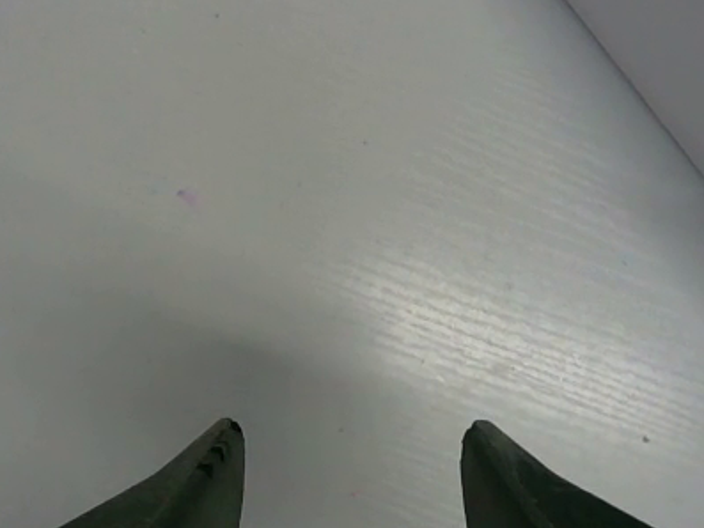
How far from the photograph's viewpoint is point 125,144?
0.27 m

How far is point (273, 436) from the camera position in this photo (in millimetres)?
260

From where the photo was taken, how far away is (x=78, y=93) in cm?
27.2

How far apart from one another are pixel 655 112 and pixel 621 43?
0.03 metres

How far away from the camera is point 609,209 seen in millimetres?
271

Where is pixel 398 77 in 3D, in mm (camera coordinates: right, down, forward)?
(18, -71, 275)

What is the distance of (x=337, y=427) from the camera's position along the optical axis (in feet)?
0.85

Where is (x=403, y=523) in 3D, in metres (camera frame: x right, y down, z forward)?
(0.020, 0.099, 0.257)

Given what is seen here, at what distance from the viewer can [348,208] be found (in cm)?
26.9

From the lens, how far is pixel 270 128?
0.892 feet

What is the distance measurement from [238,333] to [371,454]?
6.8 centimetres

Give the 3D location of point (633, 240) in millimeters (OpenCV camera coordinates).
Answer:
(109, -9, 270)

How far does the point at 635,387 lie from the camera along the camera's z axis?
0.26m

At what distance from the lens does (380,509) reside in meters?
0.26

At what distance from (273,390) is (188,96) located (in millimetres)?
117

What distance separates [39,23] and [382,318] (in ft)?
0.56

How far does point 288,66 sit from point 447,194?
0.08 meters

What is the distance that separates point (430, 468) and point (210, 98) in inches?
6.46
